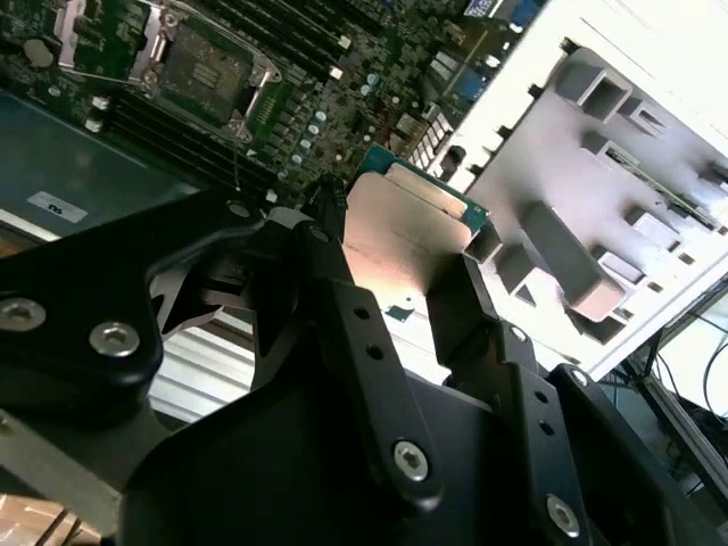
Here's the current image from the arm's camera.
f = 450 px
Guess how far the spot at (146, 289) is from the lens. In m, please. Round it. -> 0.08 m
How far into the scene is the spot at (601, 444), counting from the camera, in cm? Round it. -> 10 cm
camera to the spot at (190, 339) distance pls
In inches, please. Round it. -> 20 in
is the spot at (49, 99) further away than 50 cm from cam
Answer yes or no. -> No
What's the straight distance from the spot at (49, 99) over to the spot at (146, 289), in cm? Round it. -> 38 cm
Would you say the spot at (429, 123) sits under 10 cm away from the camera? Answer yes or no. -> No
